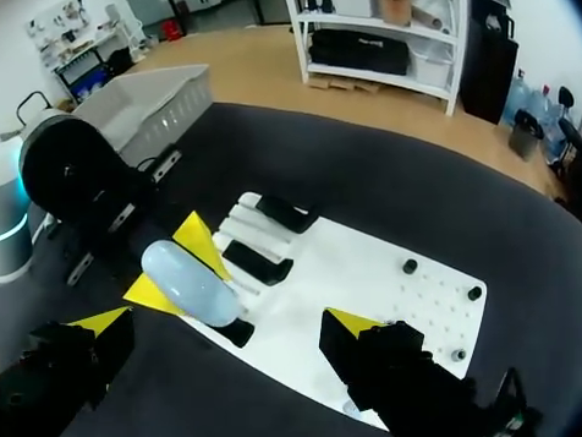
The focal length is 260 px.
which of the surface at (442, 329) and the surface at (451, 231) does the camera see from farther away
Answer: The surface at (451, 231).
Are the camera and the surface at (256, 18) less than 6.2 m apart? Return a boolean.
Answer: True
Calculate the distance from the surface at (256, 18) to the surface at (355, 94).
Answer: 2.39 m.
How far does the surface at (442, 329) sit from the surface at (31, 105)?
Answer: 4.67 m.
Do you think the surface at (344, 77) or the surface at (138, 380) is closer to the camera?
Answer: The surface at (138, 380).
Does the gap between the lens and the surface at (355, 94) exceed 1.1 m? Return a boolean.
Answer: True
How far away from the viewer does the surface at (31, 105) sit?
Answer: 2.07 m.
